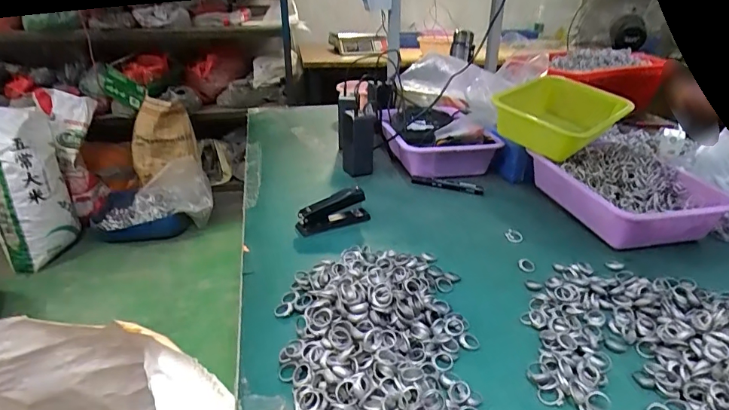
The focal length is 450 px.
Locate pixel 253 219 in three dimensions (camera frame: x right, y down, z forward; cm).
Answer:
(-19.0, 2.5, 76.3)

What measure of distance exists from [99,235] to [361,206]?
6.179 ft

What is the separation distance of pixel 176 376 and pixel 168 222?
167.5 centimetres

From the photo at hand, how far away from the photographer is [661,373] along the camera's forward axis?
0.465 m

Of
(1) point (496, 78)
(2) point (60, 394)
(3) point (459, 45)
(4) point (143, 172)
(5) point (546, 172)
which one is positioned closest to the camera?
(2) point (60, 394)

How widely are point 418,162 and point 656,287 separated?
46.8cm

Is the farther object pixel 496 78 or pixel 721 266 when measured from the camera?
pixel 496 78

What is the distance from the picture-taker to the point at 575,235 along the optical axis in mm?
767

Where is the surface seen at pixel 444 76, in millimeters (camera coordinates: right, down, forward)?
(231, -370, 1288)

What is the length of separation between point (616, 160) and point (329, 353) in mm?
653

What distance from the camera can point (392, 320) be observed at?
19.47 inches

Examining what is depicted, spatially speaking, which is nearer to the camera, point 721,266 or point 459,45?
point 721,266

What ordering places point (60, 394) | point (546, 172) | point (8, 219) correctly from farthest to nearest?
point (8, 219) → point (546, 172) → point (60, 394)

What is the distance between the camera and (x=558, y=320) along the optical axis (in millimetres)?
539

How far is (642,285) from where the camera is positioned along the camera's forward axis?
597 millimetres

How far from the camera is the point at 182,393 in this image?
50.8cm

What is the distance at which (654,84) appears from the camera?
1.410m

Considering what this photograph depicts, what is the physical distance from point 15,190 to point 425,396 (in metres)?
2.177

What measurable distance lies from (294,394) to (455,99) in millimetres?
964

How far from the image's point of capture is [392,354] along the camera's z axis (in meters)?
0.459

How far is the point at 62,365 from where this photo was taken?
582mm

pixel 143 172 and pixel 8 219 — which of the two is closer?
pixel 8 219

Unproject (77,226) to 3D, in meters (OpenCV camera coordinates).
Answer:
(-1.346, 0.101, 2.098)
